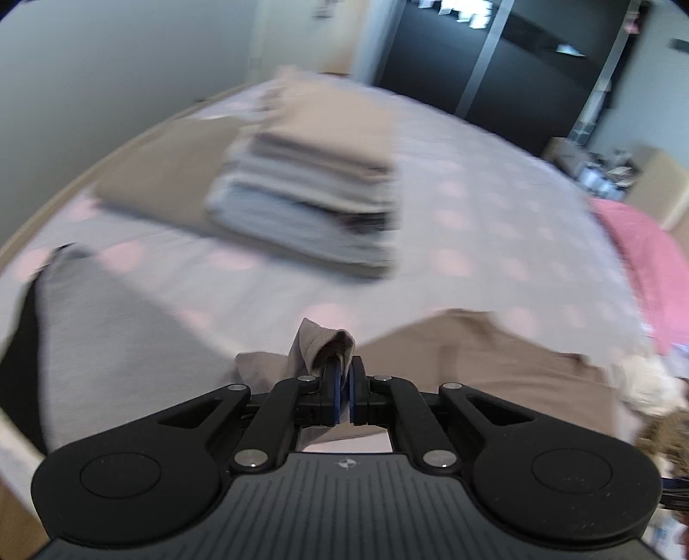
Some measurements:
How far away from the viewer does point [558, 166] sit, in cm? 164.7
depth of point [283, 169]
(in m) 0.351
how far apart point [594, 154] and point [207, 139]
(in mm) 2325
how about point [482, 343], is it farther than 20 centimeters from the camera Yes
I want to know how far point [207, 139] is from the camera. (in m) 0.499
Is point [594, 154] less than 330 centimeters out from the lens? Yes
